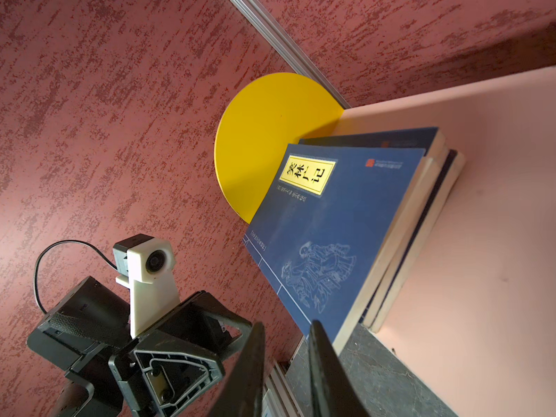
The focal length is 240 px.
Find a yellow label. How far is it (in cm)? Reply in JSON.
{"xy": [306, 172], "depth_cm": 25.2}
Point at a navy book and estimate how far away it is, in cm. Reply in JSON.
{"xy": [318, 229], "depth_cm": 20.0}
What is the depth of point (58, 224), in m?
0.47
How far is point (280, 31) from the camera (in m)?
0.58
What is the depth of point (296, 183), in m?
0.26
